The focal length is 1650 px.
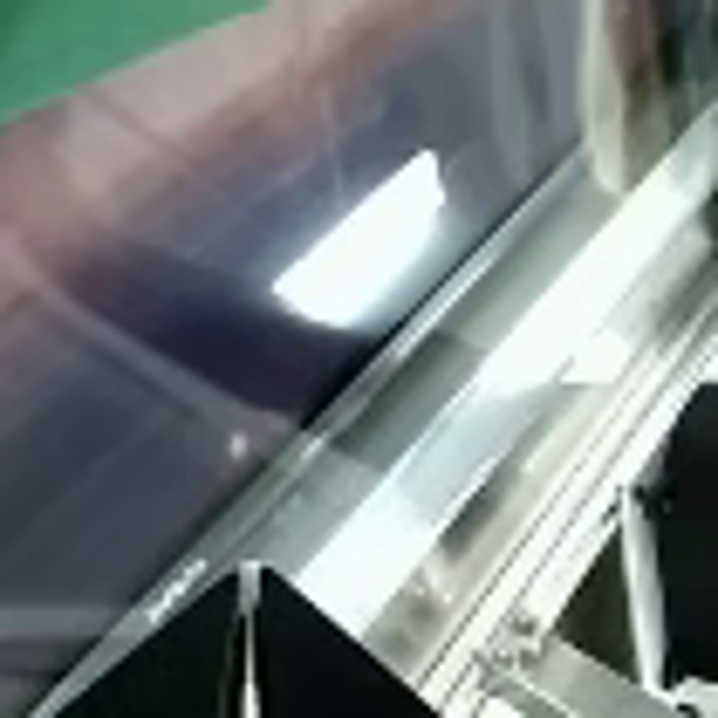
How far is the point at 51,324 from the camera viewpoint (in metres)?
0.412

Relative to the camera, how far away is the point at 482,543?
635 millimetres

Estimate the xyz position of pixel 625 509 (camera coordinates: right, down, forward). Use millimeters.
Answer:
(112, 64, 701)

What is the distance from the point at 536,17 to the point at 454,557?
0.204 metres

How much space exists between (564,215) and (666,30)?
11.6 cm

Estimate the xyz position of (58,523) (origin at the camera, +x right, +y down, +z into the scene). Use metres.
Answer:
(-0.079, 0.043, 0.429)

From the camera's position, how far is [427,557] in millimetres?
598

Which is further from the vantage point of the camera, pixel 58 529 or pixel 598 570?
pixel 598 570

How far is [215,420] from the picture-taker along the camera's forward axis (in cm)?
48.4

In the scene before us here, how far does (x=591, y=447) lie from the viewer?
2.300 feet

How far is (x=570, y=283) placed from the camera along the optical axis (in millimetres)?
668

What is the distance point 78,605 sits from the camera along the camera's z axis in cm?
44.3

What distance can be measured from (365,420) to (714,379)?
0.271 meters

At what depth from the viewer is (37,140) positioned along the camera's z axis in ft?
1.298

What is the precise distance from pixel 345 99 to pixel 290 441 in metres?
0.109

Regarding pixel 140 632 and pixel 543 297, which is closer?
pixel 140 632

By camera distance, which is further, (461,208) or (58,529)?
(461,208)

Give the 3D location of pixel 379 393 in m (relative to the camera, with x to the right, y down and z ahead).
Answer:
(0.007, 0.012, 0.564)

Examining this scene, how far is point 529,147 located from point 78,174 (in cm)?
26.1

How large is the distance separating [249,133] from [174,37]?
5.2cm

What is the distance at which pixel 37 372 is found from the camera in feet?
1.347
